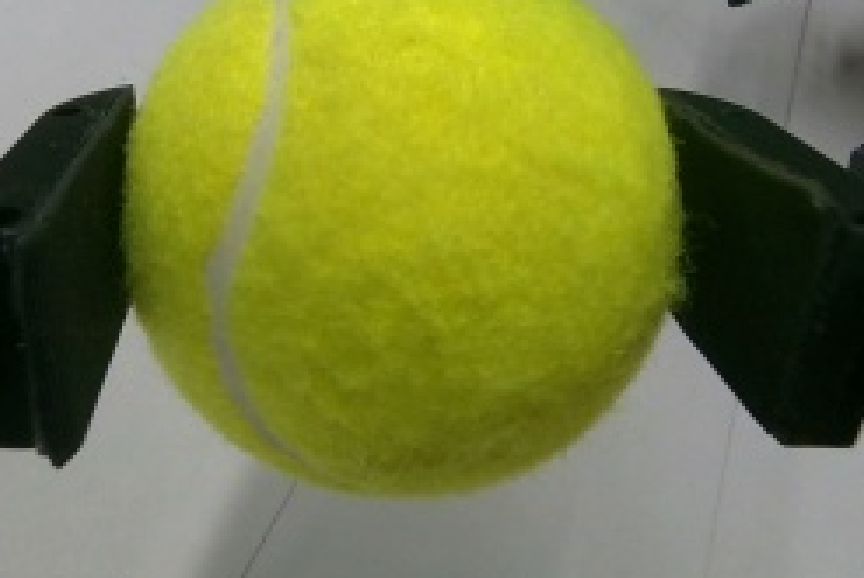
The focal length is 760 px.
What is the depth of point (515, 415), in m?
0.077
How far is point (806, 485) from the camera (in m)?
0.192
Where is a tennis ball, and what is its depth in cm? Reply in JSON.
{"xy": [400, 218], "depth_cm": 7.1}
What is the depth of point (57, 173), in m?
0.081
